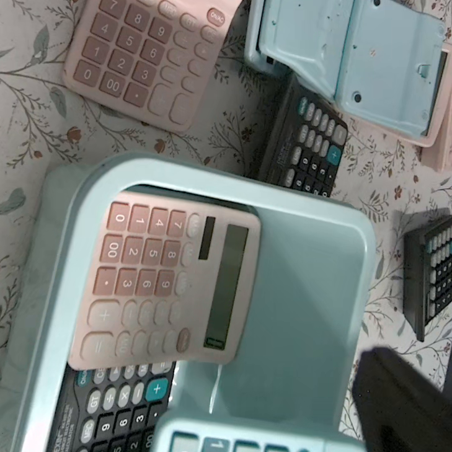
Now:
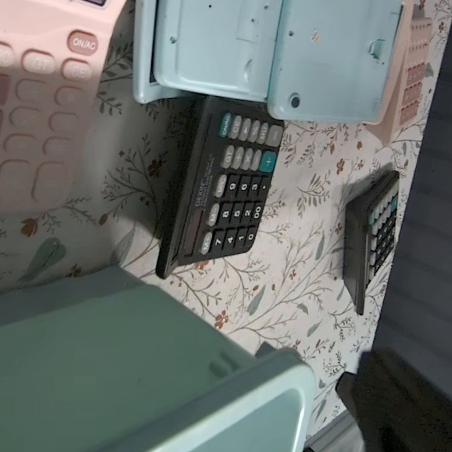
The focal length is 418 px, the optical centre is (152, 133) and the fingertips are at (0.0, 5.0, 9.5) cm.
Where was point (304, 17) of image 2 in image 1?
[364, 36]
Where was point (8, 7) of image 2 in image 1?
out of view
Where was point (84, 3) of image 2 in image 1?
out of view
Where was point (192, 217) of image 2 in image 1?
[272, 172]
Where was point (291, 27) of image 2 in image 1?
[354, 42]
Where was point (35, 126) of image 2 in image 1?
[180, 65]
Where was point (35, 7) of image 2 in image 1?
out of view
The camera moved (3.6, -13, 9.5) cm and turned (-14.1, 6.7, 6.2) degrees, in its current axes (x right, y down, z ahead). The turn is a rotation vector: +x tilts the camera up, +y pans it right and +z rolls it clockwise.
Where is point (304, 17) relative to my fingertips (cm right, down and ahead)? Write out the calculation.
In image 1: (364, 36)
Lens distortion: small
With the camera's turn undone = (364, 36) rotated by (14.1, -6.7, -6.2) degrees = (305, -95)
Disparity in y = -95 − 17 = -112 px
Pixels from centre = -95 − 133 = -228 px
Depth = (focal length × move down − pixels from centre × move ahead) / disparity = (418 × (-13) − (-228) × 9.5) / (-112) = (-5434 − (-2166)) / (-112) = -3268 / (-112) = 29.2 cm
Right of the camera ≈ 10.5 cm
Down from the camera ≈ -7.6 cm
From the fingertips = (right, down, depth) − fingertips = (10.5, -7.6, 29.2) − (0.0, 5.0, 9.5) = (10.5, -12.6, 19.7) cm
If I closed now, would that point be between the fingertips? no
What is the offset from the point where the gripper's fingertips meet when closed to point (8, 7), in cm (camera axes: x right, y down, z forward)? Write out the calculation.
In image 1: out of view, so can't triangulate
Depth ≈ 19.3 cm
Right of the camera ≈ -6.7 cm
Down from the camera ≈ -5.5 cm
From the fingertips = (right, down, depth) − fingertips = (-6.7, -5.5, 19.3) − (0.0, 5.0, 9.5) = (-6.7, -10.5, 9.8) cm
If I closed now, would that point be between the fingertips? no
